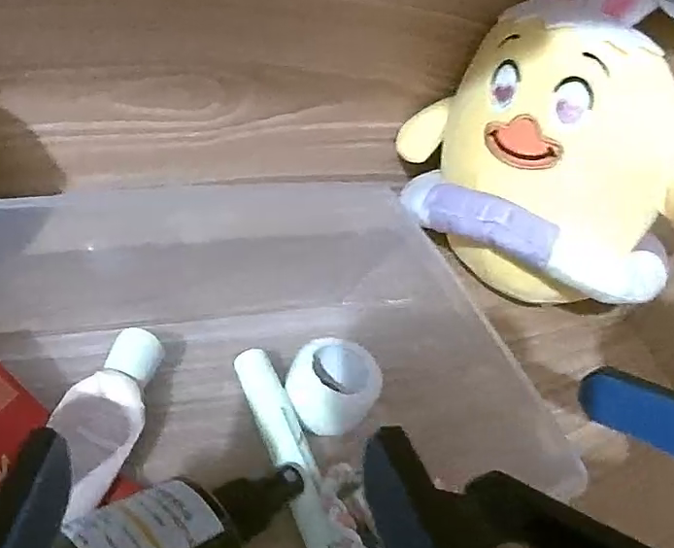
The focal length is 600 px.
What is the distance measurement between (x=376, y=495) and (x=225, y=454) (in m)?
0.138

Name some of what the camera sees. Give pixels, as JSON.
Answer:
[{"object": "clear plastic bin", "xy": [449, 350]}]

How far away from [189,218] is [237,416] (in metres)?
0.087

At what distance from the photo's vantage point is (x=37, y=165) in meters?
0.303

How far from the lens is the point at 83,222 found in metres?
0.213

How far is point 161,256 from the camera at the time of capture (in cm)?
24.4

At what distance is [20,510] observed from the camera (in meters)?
0.079

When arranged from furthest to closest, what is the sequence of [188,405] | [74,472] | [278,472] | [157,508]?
[188,405] > [278,472] > [74,472] > [157,508]

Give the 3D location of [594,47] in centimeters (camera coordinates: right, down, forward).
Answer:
(14.7, -12.3, 29.2)

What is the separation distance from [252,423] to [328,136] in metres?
0.211

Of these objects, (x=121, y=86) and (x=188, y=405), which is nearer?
(x=188, y=405)

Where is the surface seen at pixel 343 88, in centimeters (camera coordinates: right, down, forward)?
(0.7, -11.7, 36.8)

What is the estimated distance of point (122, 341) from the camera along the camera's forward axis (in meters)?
0.230

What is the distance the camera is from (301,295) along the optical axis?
30.2 cm

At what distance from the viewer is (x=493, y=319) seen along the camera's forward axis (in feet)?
1.173

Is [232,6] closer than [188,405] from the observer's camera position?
No

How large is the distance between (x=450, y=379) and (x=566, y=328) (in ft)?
0.549

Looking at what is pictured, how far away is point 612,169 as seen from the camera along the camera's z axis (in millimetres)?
293
